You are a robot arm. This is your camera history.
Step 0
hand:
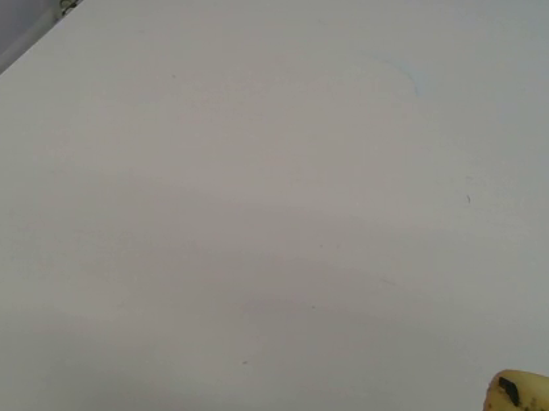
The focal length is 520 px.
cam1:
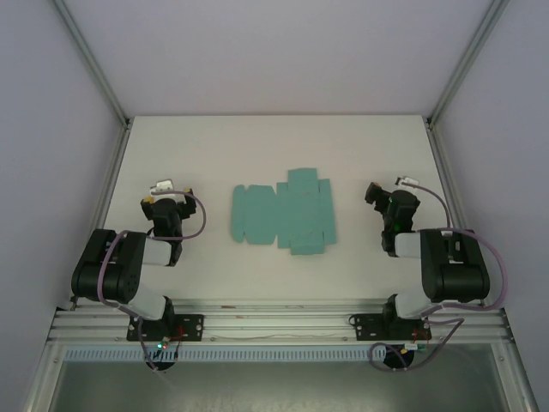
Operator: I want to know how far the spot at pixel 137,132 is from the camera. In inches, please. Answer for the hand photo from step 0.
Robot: Approximately 10.9 inches.
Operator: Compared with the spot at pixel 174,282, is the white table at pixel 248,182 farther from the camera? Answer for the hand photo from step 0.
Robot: Yes.
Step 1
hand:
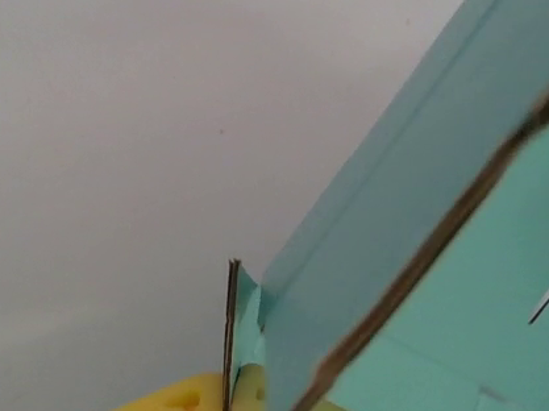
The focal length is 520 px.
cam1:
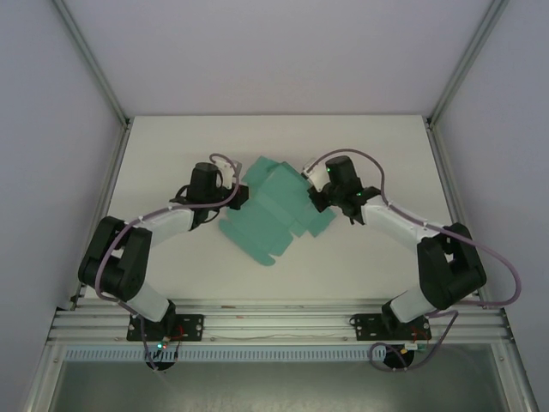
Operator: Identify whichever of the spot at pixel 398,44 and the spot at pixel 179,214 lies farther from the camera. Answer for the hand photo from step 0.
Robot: The spot at pixel 398,44.
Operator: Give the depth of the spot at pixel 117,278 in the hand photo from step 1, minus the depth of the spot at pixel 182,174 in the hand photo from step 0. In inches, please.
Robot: -2.6 inches.
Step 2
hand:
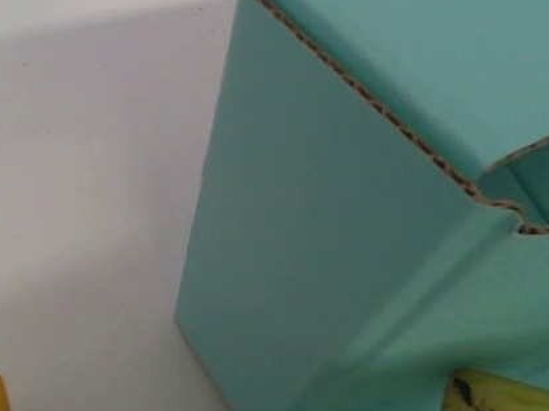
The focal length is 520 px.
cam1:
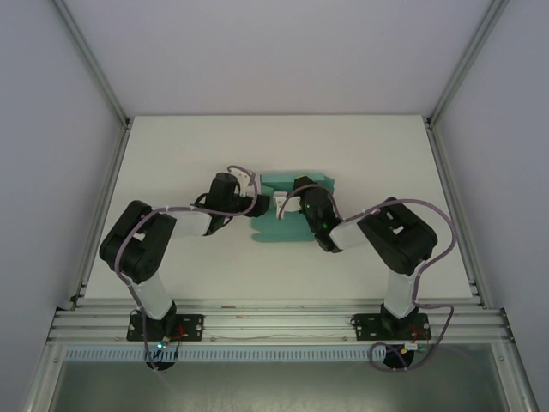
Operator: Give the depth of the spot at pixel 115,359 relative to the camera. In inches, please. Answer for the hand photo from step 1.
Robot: Approximately 6.9 inches.
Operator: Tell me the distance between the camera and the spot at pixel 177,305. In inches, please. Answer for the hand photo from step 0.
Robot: Approximately 7.8 inches.
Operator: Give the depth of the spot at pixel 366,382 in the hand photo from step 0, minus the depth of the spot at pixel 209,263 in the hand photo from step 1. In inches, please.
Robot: -1.2 inches.
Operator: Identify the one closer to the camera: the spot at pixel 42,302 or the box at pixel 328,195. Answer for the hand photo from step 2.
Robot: The box at pixel 328,195.
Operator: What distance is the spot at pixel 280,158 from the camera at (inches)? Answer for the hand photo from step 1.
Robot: Approximately 9.9 inches.
